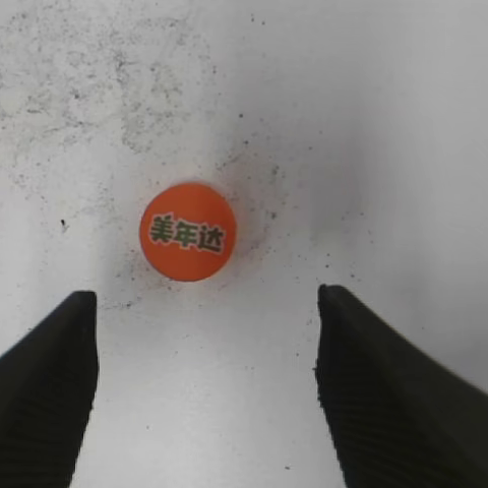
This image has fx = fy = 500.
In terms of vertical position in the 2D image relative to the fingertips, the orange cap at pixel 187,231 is further up.
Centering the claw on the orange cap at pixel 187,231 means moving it 0.5 cm to the left and 1.3 cm up.
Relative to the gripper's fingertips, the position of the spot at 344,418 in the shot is lower.
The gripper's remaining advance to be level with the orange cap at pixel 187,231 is 2.9 cm.
